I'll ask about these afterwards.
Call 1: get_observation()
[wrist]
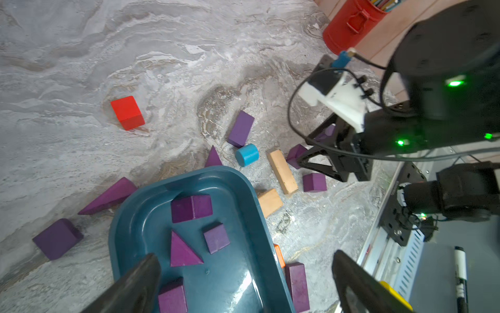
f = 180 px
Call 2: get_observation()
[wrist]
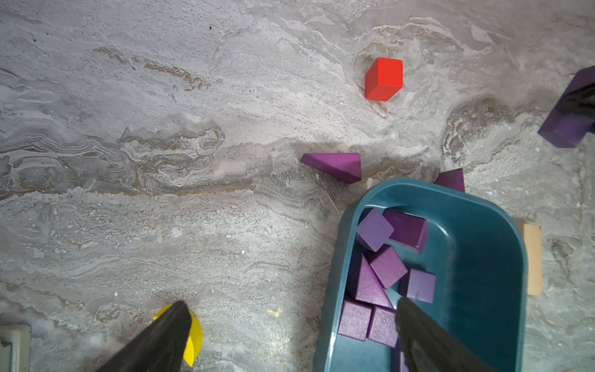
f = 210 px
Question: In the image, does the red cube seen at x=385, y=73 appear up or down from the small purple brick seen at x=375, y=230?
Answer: up

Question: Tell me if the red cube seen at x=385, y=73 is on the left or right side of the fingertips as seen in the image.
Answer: right

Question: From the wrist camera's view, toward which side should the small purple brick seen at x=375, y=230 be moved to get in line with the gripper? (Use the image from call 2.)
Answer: left

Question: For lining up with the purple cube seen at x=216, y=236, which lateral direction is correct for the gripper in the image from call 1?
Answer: left

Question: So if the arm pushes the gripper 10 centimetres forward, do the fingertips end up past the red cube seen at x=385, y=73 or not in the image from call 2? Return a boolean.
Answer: false

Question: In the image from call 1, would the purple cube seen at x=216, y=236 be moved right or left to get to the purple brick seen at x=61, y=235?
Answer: left

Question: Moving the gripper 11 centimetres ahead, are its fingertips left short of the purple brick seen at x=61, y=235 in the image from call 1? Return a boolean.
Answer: false

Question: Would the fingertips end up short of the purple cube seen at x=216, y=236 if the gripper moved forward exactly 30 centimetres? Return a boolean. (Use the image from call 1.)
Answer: false

